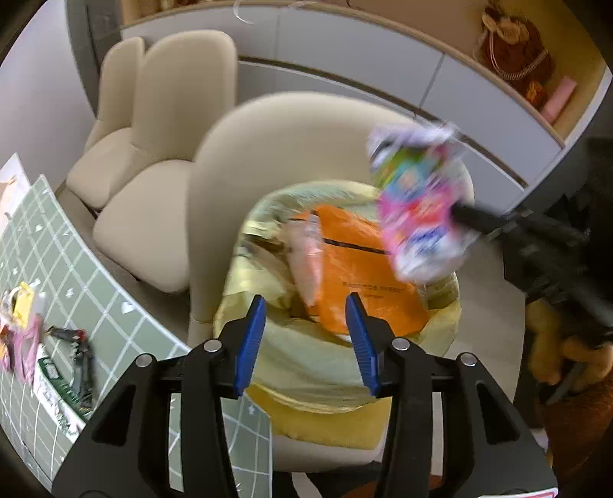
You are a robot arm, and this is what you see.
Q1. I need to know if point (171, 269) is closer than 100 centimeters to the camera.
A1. yes

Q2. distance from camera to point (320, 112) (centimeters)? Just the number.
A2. 21.1

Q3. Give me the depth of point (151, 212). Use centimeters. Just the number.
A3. 62.1

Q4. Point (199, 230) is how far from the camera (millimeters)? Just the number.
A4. 271

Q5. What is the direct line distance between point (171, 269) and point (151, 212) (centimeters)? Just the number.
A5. 21.5

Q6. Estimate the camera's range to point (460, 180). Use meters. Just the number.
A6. 0.139

